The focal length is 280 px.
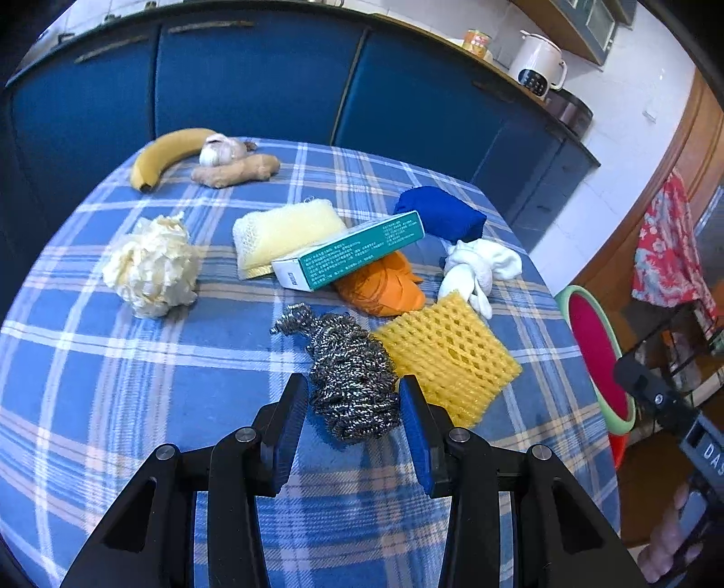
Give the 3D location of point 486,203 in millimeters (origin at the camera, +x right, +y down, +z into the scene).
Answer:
(207, -167, 385)

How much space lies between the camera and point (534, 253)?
130.9 cm

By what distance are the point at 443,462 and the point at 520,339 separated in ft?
0.617

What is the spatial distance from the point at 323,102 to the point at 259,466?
0.596m

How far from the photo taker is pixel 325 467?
12.0 cm

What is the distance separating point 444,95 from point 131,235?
681 millimetres

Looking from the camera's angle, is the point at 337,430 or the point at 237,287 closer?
the point at 337,430

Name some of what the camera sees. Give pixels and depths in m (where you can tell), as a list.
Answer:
- yellow foam net (448, 358)
- steel wool scourer (351, 378): 0.118 m
- checked tablecloth (136, 407): 0.106 m

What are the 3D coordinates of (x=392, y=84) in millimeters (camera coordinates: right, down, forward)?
(77, -474, 443)

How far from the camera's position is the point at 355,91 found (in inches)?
17.37

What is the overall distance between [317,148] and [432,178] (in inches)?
6.89

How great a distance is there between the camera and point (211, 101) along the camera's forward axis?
1.165 feet

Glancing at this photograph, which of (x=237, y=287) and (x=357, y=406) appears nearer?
(x=357, y=406)

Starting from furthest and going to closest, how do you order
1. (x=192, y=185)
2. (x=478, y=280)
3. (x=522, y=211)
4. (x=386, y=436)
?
(x=522, y=211)
(x=192, y=185)
(x=478, y=280)
(x=386, y=436)

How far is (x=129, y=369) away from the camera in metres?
0.116

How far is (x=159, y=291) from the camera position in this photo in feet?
0.390

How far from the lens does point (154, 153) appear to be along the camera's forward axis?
20.6 cm

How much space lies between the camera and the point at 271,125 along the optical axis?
1.476 ft
